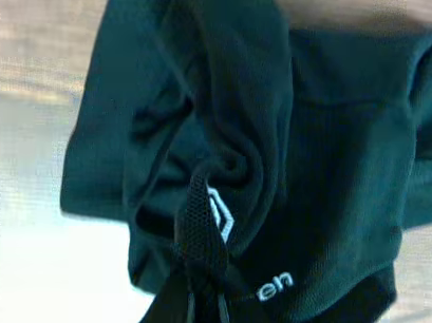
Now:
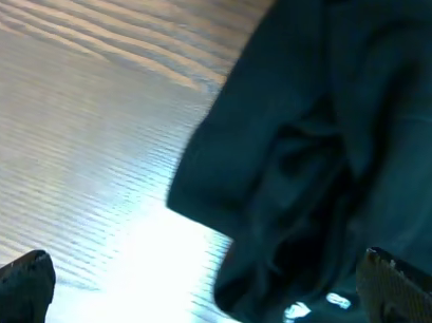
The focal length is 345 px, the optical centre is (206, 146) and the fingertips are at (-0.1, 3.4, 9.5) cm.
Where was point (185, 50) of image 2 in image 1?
[42, 66]
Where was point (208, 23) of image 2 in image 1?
[56, 37]
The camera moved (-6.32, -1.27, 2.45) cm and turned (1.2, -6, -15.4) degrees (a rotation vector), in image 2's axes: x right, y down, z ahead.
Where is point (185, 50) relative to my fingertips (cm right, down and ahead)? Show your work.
In image 1: (42, 66)
Lens distortion: small
With the camera's turn undone = (42, 66) rotated by (-1.2, 6, 15.4) degrees = (109, 42)
Shift in x = 109 - 185 = -76 px
Pixels from centre = 109 - 206 = -97 px
Depth = (focal length * move right - pixels from centre * move ahead) / shift = (345 * (-6.32) - (-97) * 2.45) / (-76) = (-2180.4 - (-237.65)) / (-76) = -1942.75 / (-76) = 25.6 cm
Right of the camera = (x - centre x) * depth / focal length = (185 - 206) * 25.6 / 345 = -1.6 cm
Down from the camera = (y - centre y) * depth / focal length = (50 - 146) * 25.6 / 345 = -7.1 cm
Offset = (right, down, depth) - fingertips = (-1.6, -7.1, 25.6) - (-0.1, 3.4, 9.5) = (-1.5, -10.5, 16.1) cm
Between the fingers? no
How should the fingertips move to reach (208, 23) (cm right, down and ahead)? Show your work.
In image 1: (56, 37)
Lens distortion: small
With the camera's turn undone = (56, 37) rotated by (-1.2, 6, 15.4) degrees = (129, 19)
Shift in x = 129 - 208 = -79 px
Pixels from centre = 129 - 206 = -77 px
Depth = (focal length * move right - pixels from centre * move ahead) / shift = (345 * (-6.32) - (-77) * 2.45) / (-79) = (-2180.4 - (-188.65)) / (-79) = -1991.75 / (-79) = 25.2 cm
Right of the camera = (x - centre x) * depth / focal length = (208 - 206) * 25.2 / 345 = 0.1 cm
Down from the camera = (y - centre y) * depth / focal length = (23 - 146) * 25.2 / 345 = -9.0 cm
Offset = (right, down, depth) - fingertips = (0.1, -9.0, 25.2) - (-0.1, 3.4, 9.5) = (0.2, -12.4, 15.7) cm
Between the fingers? no
